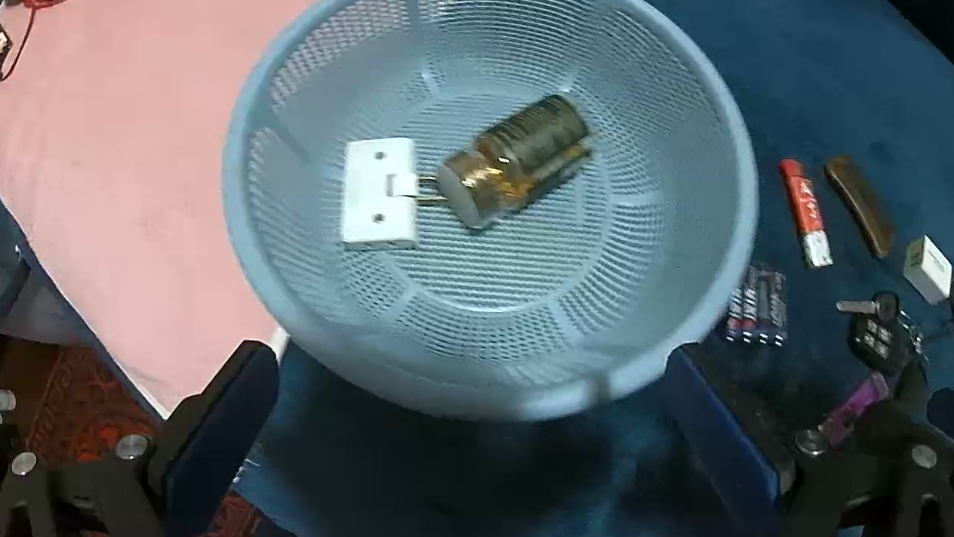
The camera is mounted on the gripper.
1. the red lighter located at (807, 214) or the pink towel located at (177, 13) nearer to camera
the red lighter
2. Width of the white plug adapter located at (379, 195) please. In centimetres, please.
4.2 cm
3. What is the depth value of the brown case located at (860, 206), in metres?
0.278 m
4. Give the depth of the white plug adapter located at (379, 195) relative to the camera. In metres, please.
0.248 m
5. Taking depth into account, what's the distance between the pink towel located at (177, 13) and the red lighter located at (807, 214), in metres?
0.521 m
